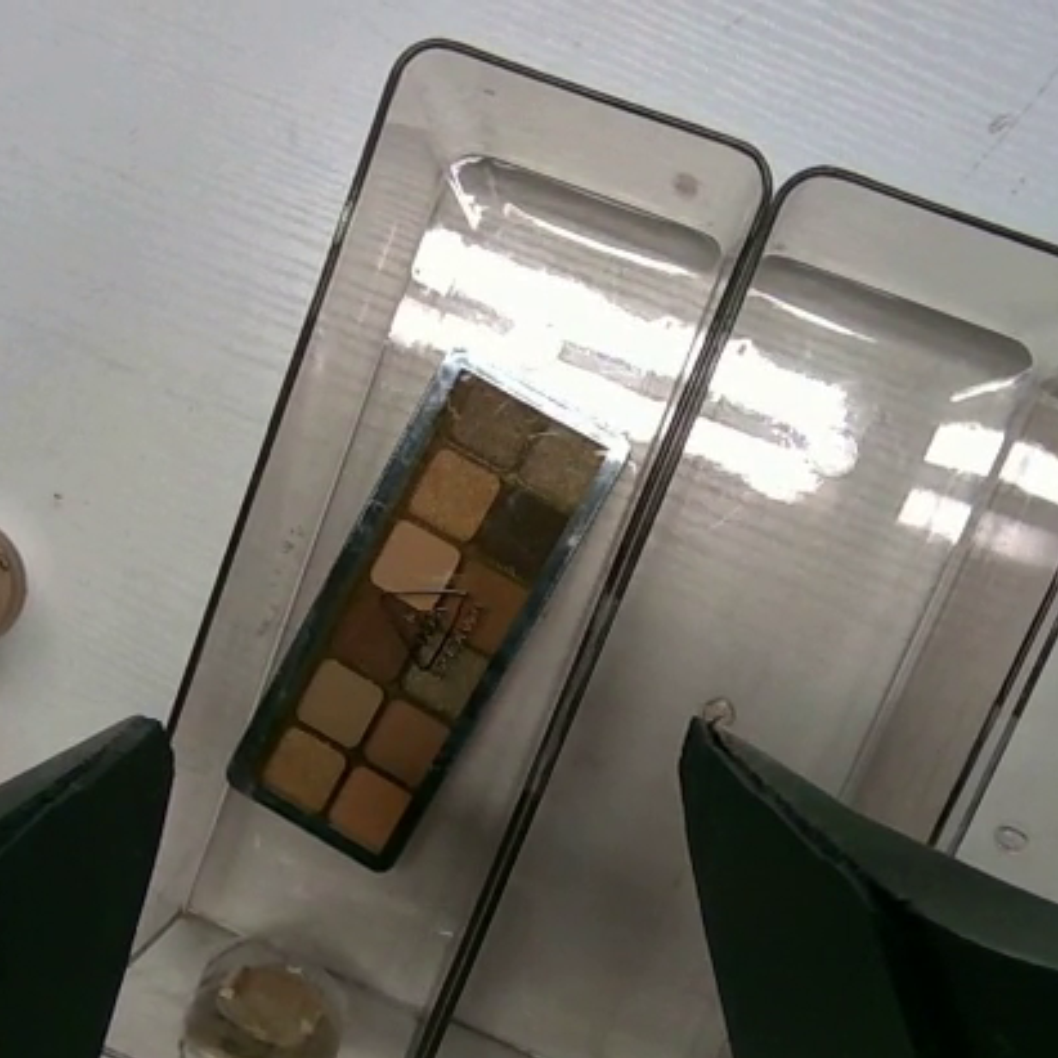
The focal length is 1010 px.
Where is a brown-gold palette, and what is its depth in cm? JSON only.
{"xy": [498, 477], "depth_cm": 25.7}
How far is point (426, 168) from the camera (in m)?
0.252
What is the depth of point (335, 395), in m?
0.255
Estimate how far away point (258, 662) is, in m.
0.272
